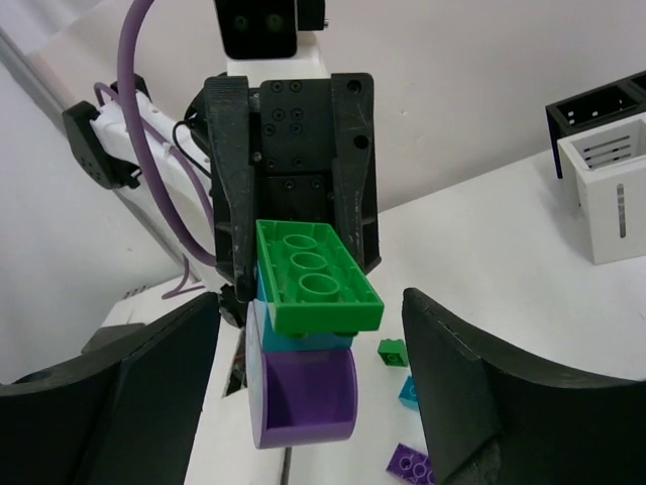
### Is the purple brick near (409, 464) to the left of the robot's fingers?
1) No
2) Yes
1)

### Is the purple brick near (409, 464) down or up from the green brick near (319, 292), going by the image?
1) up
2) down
2)

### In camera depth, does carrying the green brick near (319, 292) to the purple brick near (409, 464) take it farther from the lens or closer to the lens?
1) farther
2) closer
1)

